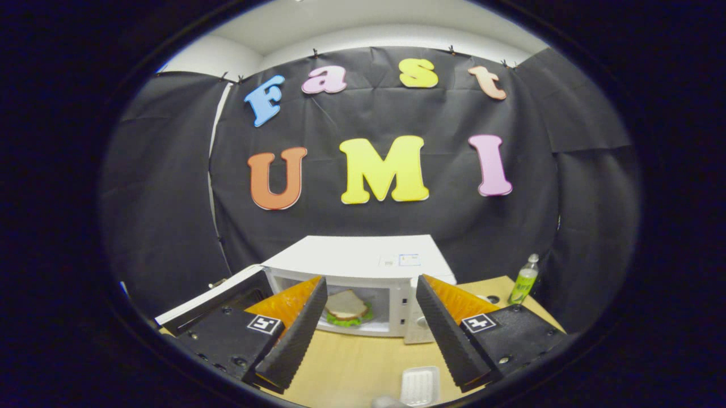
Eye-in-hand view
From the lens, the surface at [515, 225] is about 626 mm away.
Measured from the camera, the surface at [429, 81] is 626 mm away.
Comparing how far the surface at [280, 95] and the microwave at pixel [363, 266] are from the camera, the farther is the surface at [280, 95].
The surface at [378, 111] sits 693 mm from the camera.
